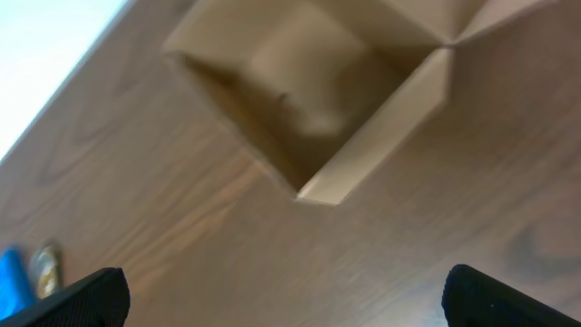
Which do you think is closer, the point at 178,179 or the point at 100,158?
the point at 178,179

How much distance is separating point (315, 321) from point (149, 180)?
0.841ft

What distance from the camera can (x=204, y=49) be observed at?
1.063ft

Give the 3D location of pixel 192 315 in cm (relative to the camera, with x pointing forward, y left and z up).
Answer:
(36.0, 10.7, -16.5)

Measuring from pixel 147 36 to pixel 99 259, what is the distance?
30.2 cm

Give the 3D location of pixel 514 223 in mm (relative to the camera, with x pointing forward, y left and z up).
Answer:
(263, -174, -47)

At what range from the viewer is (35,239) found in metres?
0.480

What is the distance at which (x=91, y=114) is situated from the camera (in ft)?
1.554

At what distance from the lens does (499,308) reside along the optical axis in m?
0.070

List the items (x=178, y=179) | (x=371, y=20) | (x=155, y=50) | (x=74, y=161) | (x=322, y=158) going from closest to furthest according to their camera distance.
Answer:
1. (x=371, y=20)
2. (x=322, y=158)
3. (x=178, y=179)
4. (x=155, y=50)
5. (x=74, y=161)

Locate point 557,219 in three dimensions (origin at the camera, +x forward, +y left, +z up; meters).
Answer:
(0.253, -0.199, -0.042)

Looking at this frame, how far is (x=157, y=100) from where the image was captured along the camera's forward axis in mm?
429

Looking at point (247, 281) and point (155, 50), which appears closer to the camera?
point (247, 281)

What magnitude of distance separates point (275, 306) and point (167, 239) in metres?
0.152

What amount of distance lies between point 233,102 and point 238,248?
151 millimetres

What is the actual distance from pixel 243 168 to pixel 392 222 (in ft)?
0.534

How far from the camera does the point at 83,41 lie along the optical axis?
0.491 m

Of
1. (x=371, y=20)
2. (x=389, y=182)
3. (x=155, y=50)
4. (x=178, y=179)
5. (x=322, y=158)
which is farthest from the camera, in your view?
(x=155, y=50)

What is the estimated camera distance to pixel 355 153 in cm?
24.3

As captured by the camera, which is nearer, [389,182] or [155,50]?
[389,182]

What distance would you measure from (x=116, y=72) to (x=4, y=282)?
0.333 meters

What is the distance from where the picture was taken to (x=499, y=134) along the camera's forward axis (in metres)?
0.277

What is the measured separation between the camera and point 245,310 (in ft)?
1.106
